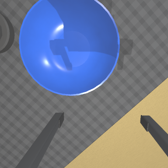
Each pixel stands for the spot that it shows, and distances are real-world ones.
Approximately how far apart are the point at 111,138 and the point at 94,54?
4.036 feet

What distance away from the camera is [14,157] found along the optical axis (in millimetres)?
336

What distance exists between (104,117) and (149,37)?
210mm

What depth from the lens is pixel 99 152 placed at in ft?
4.350

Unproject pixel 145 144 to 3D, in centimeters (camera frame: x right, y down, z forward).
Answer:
(66.2, 64.3, 127.9)

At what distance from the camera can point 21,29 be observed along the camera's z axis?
0.226m

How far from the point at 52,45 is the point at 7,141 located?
0.276 m

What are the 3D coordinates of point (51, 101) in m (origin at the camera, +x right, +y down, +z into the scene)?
(-0.078, 0.042, 0.301)

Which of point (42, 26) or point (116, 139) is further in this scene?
point (116, 139)

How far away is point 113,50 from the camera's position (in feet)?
0.775

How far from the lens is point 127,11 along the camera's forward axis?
0.837 ft

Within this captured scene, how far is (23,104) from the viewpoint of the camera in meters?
0.306

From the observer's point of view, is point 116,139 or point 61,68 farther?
point 116,139

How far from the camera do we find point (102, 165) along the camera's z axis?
135.3 cm

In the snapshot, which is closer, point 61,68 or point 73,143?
point 61,68

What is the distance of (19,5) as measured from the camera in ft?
0.868

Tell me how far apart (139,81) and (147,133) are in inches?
48.52

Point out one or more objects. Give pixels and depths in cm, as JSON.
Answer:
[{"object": "bowl", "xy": [69, 45], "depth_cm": 27.0}]
